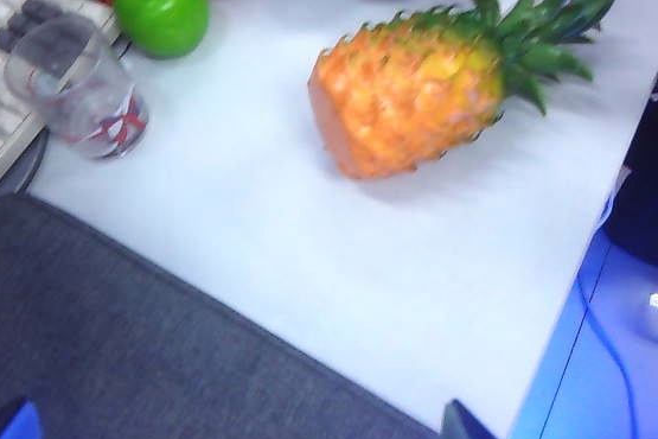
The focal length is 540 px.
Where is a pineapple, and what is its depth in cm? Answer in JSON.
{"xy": [411, 88], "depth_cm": 31.9}
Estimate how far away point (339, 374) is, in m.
0.33
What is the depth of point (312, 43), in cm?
47.4
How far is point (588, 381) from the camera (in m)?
0.97
